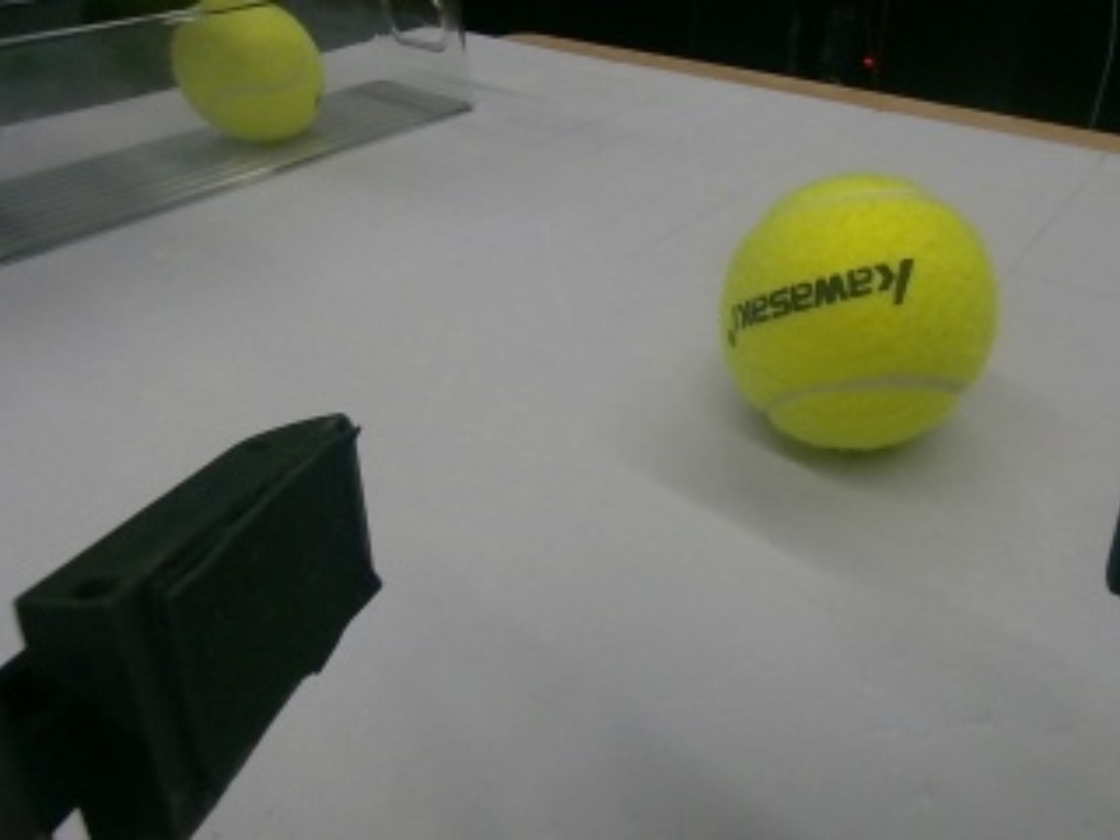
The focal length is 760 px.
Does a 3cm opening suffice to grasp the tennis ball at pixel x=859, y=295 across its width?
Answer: Nope.
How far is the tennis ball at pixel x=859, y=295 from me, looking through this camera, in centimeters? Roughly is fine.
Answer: Close to 16cm.
